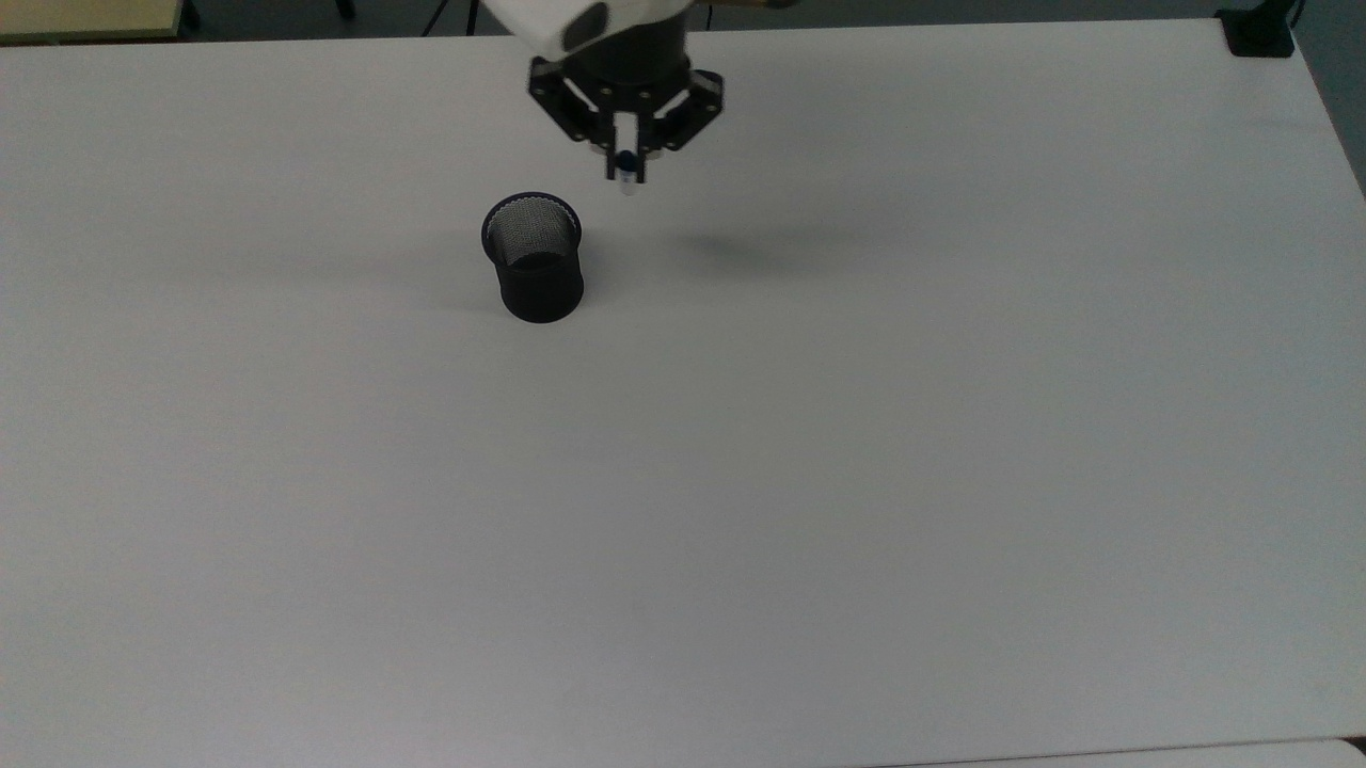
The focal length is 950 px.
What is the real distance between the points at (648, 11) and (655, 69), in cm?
5.4
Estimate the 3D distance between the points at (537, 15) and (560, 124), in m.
0.160
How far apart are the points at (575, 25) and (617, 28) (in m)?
0.048
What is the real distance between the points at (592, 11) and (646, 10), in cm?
3.6
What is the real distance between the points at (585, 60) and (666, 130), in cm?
10.4
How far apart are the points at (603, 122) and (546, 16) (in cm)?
15.0
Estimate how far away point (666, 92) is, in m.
0.625
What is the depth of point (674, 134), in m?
0.660
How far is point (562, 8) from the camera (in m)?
0.497
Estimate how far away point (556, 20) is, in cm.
49.7
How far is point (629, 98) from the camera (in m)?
0.632
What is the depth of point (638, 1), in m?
0.517
